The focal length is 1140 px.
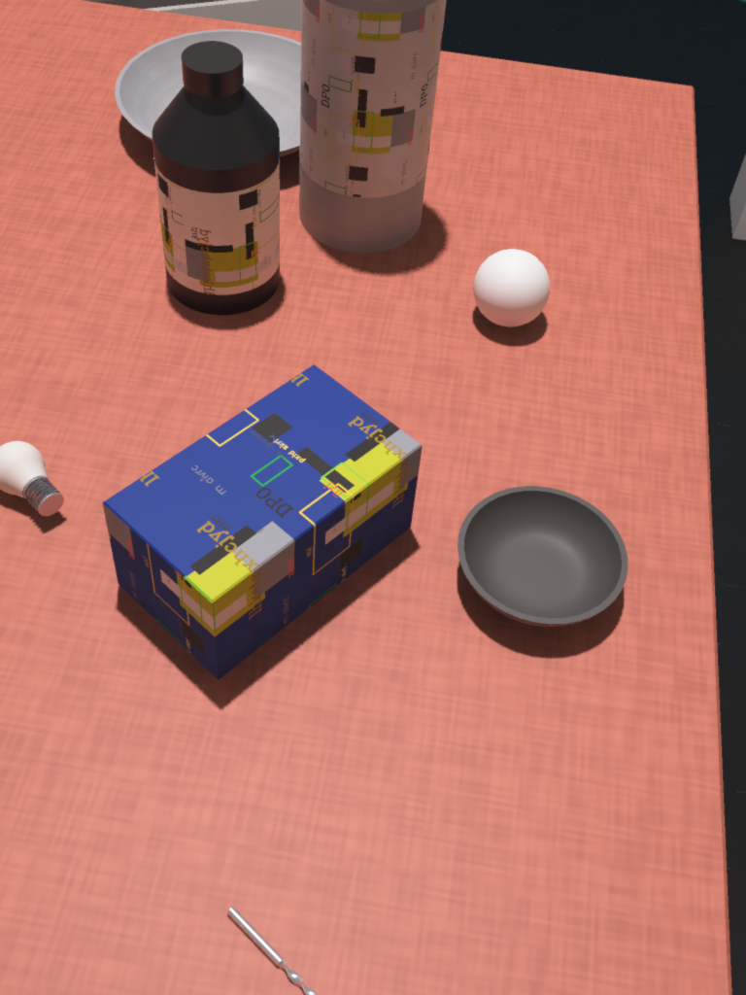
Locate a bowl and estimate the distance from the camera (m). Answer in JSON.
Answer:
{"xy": [542, 556], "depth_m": 0.542}

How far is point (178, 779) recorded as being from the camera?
46.3 cm

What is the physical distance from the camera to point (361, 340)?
635 mm

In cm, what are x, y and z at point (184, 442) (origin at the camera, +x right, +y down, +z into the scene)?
(-9.6, -2.8, 57.9)

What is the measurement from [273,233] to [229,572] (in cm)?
24.1

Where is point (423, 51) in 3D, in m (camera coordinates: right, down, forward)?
(0.026, -0.233, 0.595)

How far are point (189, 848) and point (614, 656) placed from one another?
0.20 metres

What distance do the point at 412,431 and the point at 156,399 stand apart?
13.5 cm

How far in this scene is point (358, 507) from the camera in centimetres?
49.6

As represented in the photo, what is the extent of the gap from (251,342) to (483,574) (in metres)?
0.20

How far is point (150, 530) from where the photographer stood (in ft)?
1.53

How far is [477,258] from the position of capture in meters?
0.69

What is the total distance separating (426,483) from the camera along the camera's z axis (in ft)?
1.88

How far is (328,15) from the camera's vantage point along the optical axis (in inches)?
22.69

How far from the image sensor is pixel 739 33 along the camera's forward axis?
8.957 feet

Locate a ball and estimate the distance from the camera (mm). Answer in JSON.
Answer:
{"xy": [511, 288], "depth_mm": 617}

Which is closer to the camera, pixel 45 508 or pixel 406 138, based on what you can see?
pixel 45 508

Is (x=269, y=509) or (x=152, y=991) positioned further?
(x=269, y=509)

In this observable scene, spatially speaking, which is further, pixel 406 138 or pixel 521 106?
pixel 521 106
